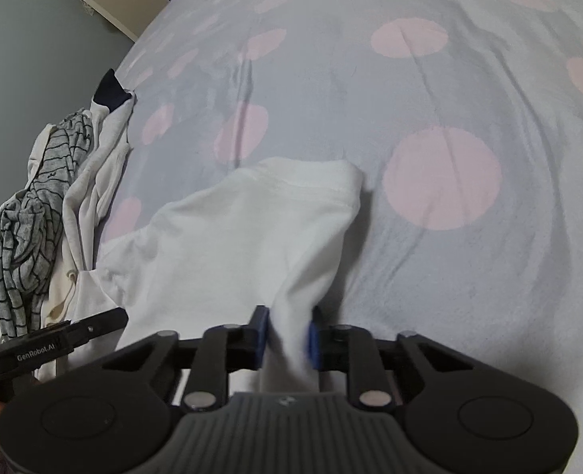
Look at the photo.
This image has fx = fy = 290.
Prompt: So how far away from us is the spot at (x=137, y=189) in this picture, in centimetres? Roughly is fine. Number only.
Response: 28

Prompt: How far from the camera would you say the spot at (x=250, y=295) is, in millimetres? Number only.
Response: 135

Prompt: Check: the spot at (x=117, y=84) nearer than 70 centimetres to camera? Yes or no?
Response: yes

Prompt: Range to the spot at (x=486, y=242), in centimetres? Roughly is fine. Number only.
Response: 12

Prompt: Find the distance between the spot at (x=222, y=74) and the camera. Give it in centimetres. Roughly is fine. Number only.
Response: 29

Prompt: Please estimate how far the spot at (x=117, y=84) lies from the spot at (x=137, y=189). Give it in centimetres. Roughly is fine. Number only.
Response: 27

